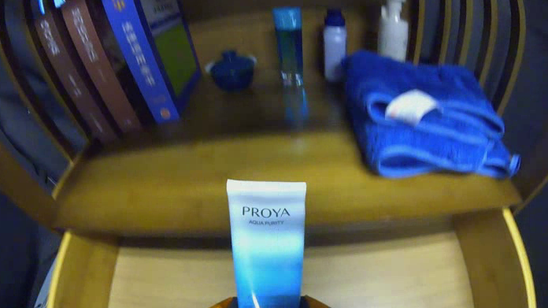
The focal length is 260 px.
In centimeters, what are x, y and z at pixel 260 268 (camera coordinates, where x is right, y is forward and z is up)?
(-0.7, 11.7, -6.5)

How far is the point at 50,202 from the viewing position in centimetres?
21.4

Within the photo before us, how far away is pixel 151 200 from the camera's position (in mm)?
234

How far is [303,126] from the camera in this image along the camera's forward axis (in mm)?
299

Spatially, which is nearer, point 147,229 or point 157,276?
point 147,229

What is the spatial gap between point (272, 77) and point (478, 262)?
430mm

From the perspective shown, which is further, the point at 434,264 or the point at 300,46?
the point at 300,46

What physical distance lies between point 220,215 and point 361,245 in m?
0.186

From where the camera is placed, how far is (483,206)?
0.187 m

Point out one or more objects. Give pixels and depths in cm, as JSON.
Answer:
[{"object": "pulled-out wooden drawer", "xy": [390, 291], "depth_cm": 23.9}, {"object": "folded blue towel", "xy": [430, 118], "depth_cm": 20.2}, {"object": "tall blue bottle", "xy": [287, 44], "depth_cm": 33.3}, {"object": "pump bottle", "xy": [390, 24], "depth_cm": 29.4}, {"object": "small white bottle", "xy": [334, 47], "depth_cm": 33.3}, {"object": "small blue jar", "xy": [233, 72], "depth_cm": 34.0}]

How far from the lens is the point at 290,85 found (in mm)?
385

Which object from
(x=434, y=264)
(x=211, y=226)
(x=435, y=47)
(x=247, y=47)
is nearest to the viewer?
(x=211, y=226)

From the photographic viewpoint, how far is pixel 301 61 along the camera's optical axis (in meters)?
0.364

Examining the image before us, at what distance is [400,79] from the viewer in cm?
23.3

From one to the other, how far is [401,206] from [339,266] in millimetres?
128

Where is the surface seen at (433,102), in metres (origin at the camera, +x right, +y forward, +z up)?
(0.143, 0.200, 0.061)

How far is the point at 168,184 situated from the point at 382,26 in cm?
36.7

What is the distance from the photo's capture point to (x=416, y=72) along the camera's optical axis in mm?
252
